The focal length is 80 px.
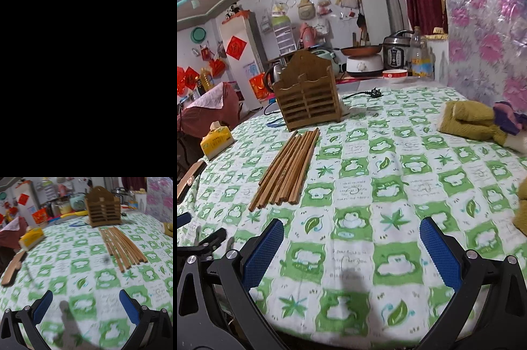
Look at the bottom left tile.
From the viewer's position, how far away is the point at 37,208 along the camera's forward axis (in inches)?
63.86

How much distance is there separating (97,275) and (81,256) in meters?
0.072

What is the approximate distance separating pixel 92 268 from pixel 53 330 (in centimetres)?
13.7

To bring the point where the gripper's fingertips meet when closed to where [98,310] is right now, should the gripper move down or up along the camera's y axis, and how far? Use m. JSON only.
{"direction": "down", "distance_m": 0.026}

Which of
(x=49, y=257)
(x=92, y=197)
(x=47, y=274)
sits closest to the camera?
(x=47, y=274)

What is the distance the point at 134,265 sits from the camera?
15.5 cm

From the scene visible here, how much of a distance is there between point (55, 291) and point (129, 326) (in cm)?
13.7

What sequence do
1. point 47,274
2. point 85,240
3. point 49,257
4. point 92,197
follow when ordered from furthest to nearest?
point 92,197
point 85,240
point 49,257
point 47,274

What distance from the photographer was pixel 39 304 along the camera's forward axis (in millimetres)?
70

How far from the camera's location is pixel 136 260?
0.521ft

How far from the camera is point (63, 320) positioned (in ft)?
0.320

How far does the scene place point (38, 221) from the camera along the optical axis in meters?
1.576

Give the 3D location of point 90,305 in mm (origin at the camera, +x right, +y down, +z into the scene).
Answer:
(6, 62, 111)

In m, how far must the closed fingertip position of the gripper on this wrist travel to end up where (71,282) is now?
0.035

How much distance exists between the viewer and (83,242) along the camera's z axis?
254 mm

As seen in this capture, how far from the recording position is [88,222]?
37.6 centimetres

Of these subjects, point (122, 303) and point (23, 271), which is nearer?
point (122, 303)

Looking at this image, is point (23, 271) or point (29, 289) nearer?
point (29, 289)

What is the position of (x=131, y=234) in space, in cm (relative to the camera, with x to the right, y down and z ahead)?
(16.1, -10.8, 25.2)

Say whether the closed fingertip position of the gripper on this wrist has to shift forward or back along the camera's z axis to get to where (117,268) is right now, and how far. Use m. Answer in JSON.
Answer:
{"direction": "forward", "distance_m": 0.028}

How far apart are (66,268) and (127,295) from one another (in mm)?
136

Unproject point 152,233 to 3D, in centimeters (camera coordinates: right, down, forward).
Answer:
(27.2, -12.9, 24.1)

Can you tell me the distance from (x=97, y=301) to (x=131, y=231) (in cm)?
29.2

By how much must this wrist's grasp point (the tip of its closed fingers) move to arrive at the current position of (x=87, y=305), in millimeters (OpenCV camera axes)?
(2, 21, -16)

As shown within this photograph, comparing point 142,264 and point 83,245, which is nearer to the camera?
point 142,264

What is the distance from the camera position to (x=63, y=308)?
112 millimetres

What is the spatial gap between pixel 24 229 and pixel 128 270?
2158 millimetres
